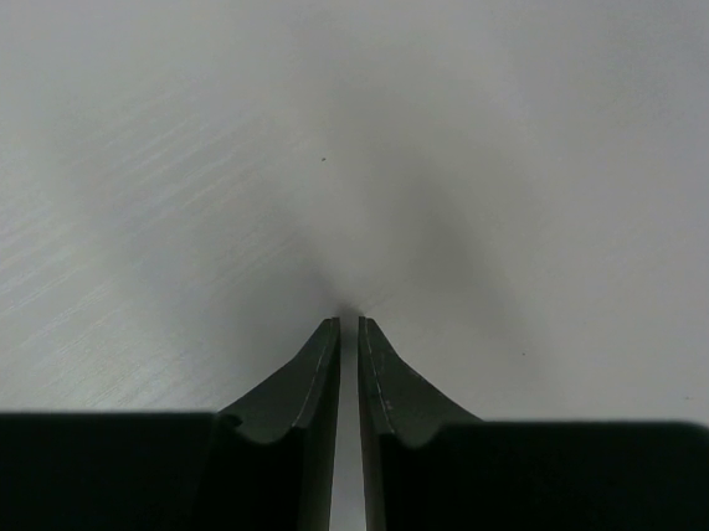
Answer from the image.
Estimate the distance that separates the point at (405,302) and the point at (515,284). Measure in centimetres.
4cm
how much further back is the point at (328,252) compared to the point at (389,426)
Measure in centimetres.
8cm
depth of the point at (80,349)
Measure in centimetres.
14cm
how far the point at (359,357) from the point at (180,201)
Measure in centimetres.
7cm
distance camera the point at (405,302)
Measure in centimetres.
16cm
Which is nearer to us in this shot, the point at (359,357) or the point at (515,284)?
The point at (359,357)
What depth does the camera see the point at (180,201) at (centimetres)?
15cm
